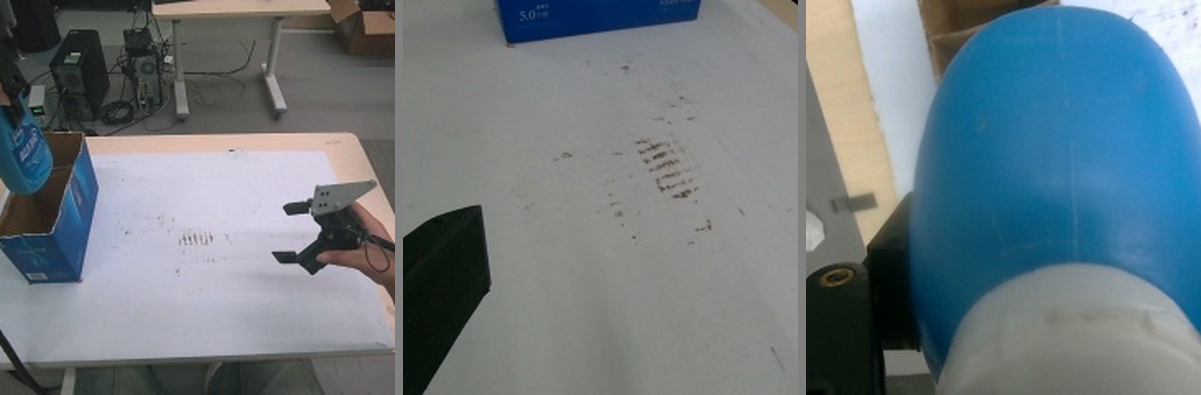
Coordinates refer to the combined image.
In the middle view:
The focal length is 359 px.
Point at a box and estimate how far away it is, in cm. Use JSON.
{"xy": [599, 17], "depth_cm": 42.0}
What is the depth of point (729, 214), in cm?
27.7
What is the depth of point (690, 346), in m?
0.21
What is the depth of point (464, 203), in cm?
27.0
